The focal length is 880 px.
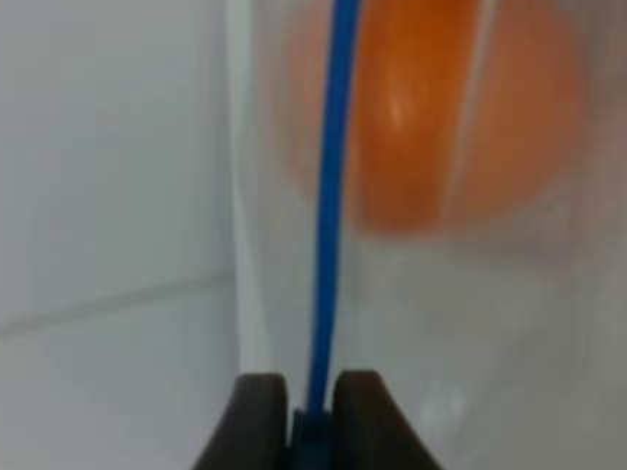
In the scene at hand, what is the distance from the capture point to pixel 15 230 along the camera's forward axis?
1.390 ft

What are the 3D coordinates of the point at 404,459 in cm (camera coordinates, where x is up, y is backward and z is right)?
(-2.4, -9.6, 1.0)

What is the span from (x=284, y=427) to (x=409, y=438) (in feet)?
0.05

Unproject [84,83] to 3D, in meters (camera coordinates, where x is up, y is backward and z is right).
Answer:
(0.071, -0.405, -0.106)

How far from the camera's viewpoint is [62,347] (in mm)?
484

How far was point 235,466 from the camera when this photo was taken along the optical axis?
9.5cm

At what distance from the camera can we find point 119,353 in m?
0.49

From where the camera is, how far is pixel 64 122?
40.9 cm

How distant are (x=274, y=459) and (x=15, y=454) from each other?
447 mm

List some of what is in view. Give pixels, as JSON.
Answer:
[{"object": "orange", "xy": [433, 88]}, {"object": "zip strip", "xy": [339, 88]}]

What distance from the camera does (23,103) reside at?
0.40 m

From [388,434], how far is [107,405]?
42.9cm

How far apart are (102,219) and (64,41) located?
90 millimetres

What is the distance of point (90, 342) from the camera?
48.7 cm

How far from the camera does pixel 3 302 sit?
1.436ft
